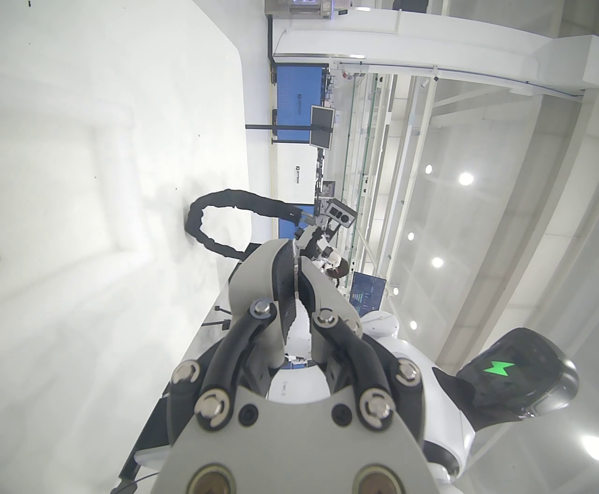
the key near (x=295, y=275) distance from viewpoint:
0.12 m
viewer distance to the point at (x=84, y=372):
0.22 m
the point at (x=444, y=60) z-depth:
3.13 m
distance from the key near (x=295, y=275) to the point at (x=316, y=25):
4.89 m
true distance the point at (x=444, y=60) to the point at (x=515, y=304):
3.99 m
